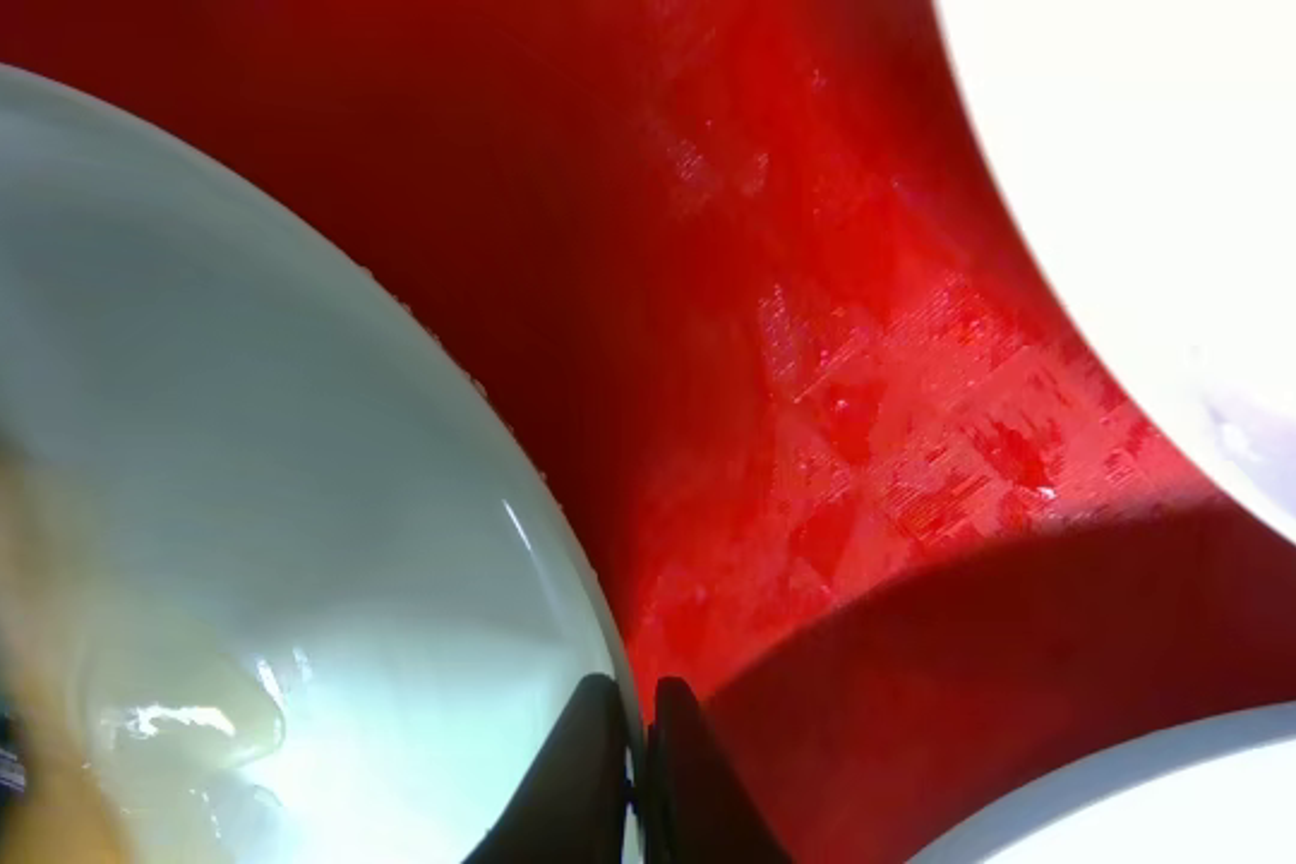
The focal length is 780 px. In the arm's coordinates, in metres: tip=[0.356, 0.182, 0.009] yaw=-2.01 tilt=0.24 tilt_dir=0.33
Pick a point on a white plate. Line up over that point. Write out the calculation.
White plate: pixel (145, 332)
Spot straight below the gripper: (649, 648)
Offset right in the picture ≈ -0.071 m
Offset up in the picture ≈ 0.043 m
Picture right, in the arm's axes = (cos(yaw), sin(yaw)) = (cos(-2.01), sin(-2.01)) = (-0.425, -0.905)
Picture up, in the arm's axes = (-sin(yaw), cos(yaw)) = (0.905, -0.425)
Move = offset right * picture right + offset up * picture up = -0.071 * (-0.425, -0.905) + 0.043 * (0.905, -0.425) = (0.069, 0.046) m
Target = tip + move = (0.356, 0.182) + (0.069, 0.046) = (0.425, 0.228) m
Distance to move = sqrt(0.069^2 + 0.046^2) = 0.083 m
Lined up already (within 0.02 m)? 0.083 >= 0.02, so no
